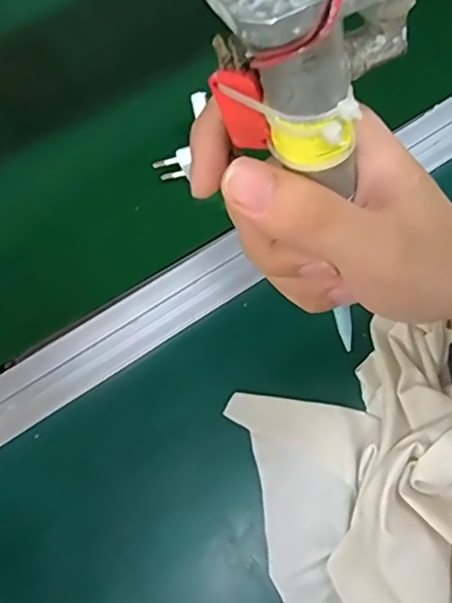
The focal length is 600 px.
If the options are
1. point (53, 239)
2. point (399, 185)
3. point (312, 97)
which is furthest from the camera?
point (53, 239)

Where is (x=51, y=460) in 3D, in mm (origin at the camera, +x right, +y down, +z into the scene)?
(-125, 113, 469)

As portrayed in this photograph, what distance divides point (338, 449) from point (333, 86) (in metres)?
0.248

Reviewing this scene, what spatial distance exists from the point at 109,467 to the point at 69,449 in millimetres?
33

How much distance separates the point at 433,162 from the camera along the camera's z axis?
414 mm

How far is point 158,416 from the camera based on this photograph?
20.22 inches

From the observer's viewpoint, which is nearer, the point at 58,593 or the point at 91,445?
the point at 58,593

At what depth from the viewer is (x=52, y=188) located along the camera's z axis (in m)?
0.663

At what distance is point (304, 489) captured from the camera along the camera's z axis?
35.5cm

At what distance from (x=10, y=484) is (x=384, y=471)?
26.7 cm

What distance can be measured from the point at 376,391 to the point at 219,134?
21.5 centimetres

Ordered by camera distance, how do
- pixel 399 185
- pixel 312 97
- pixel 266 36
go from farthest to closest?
pixel 399 185 > pixel 312 97 > pixel 266 36

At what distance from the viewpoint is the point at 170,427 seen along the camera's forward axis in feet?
1.684

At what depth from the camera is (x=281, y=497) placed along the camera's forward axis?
358 mm

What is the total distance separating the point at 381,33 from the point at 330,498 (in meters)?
0.268

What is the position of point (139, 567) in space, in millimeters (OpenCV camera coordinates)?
(-59, 187, 456)

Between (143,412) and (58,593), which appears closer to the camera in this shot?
(58,593)

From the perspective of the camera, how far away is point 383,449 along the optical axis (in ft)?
1.088

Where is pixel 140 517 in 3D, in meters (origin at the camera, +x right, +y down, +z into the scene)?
(-0.061, 0.159, 0.476)

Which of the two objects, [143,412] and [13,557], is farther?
[143,412]

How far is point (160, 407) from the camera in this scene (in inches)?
20.33

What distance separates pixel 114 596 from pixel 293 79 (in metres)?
0.393

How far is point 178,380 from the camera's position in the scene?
1.727 feet
